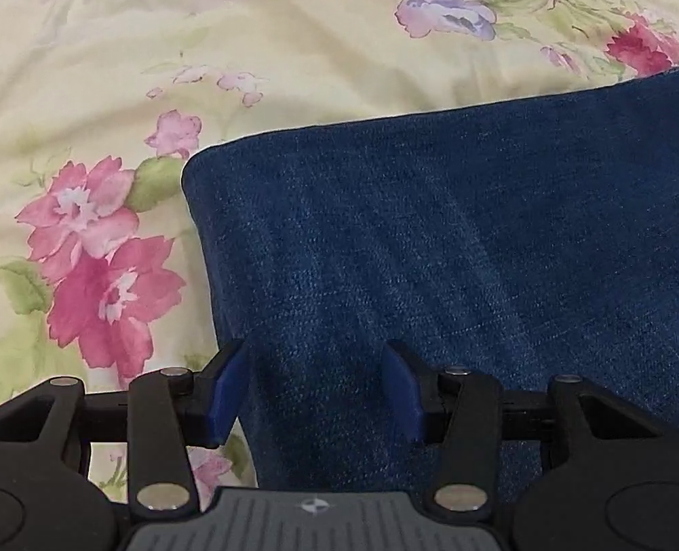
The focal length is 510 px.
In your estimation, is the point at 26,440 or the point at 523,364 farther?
the point at 523,364

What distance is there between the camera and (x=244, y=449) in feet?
0.608

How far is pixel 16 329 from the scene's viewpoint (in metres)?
0.202

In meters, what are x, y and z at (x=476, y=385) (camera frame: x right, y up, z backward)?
(0.028, -0.023, -0.099)

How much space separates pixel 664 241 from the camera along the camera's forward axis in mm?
221

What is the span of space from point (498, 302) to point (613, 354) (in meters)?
0.056

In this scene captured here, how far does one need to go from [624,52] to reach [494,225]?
0.719 feet

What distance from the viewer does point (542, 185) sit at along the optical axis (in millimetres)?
240

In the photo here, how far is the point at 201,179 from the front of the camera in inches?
8.81

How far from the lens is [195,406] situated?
9.5cm

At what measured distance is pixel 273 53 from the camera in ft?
0.960

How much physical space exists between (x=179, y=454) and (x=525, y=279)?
17.8cm

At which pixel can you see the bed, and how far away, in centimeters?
[106,62], 29.0 centimeters

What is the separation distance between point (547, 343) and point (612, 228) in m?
0.084

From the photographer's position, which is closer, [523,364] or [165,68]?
[523,364]

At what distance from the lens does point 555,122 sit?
0.256 m

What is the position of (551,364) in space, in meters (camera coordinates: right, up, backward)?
(0.085, -0.037, -0.188)

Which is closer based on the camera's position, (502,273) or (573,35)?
(502,273)
